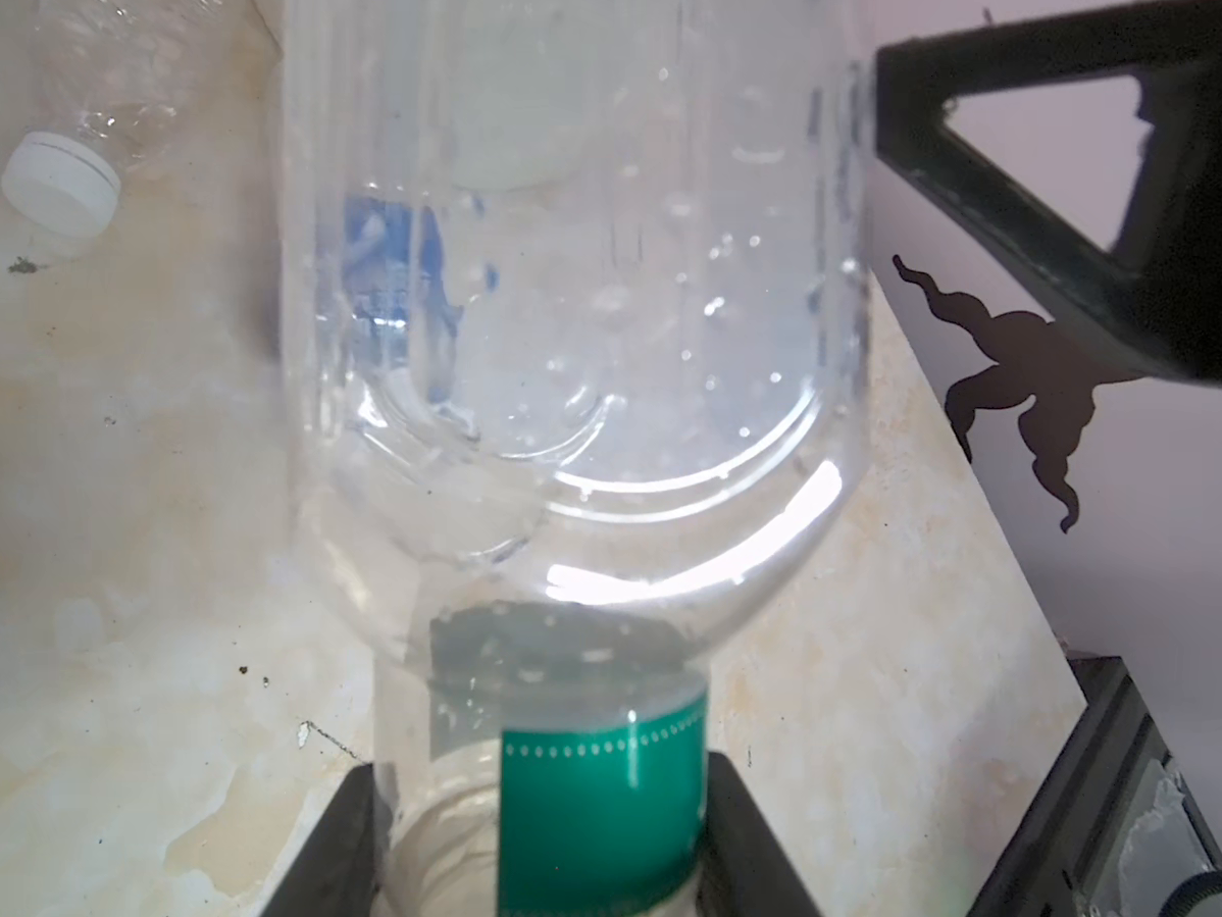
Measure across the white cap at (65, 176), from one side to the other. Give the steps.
Physical size: about 3.1 cm
Edges: (43, 227), (81, 143)
Size in pixels = sqrt((81 - 43)^2 + (227 - 143)^2) = 92 px
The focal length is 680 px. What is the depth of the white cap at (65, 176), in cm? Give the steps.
Distance from the camera = focal length * physical size / size in pixels = 680 * 3.1 / 92 = 22.9 cm
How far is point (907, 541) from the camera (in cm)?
46.4
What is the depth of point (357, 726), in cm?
24.5
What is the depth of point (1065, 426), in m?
0.554
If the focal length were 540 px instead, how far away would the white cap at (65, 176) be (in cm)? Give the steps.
Distance from the camera = focal length * physical size / size in pixels = 540 * 3.1 / 92 = 18.2 cm
